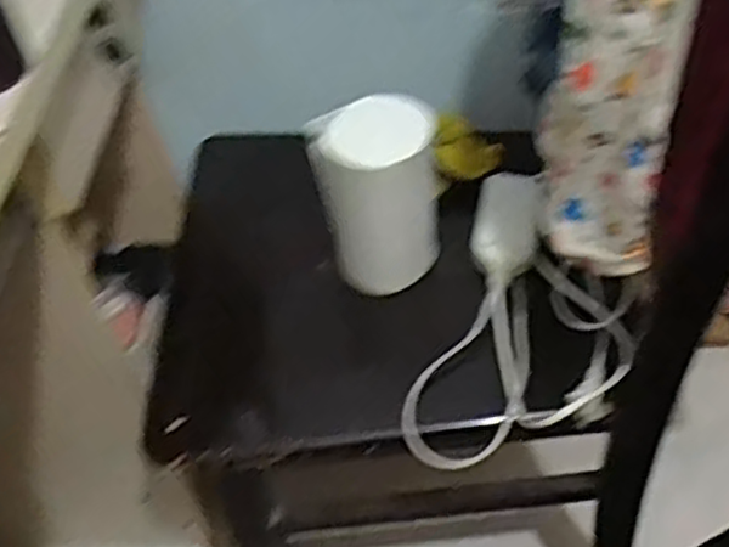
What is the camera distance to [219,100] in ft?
3.188

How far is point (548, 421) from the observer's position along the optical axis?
2.168 ft

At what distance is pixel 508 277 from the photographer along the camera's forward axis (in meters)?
0.767

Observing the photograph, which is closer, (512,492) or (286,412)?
(512,492)

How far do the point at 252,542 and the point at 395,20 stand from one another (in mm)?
547

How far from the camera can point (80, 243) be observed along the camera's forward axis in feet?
3.104

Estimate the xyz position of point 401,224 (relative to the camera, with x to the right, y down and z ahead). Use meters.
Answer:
(0.032, -0.043, 0.743)

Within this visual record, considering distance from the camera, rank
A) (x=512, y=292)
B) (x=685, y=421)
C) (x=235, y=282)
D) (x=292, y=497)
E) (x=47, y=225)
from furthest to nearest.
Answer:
(x=685, y=421), (x=235, y=282), (x=292, y=497), (x=512, y=292), (x=47, y=225)

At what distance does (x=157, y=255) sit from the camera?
974 millimetres

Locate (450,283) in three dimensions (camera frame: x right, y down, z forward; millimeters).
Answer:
(92, 11, 924)

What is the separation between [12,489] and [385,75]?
0.651m

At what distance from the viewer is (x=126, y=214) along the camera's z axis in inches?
38.52

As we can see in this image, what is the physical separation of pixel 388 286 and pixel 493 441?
180 mm

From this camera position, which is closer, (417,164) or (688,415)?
(417,164)

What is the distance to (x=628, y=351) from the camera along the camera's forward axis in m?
0.698

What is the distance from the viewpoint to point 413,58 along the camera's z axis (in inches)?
35.71

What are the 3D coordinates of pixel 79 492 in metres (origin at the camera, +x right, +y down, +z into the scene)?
(-0.348, 0.268, 1.046)

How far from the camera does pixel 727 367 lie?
44.42 inches

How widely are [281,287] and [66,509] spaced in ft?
1.283

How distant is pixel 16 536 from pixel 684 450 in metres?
0.844

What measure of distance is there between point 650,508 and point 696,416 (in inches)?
5.37

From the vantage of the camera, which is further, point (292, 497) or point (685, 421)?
point (685, 421)

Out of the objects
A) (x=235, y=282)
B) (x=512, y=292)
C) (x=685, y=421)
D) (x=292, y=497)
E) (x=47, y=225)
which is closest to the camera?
(x=47, y=225)
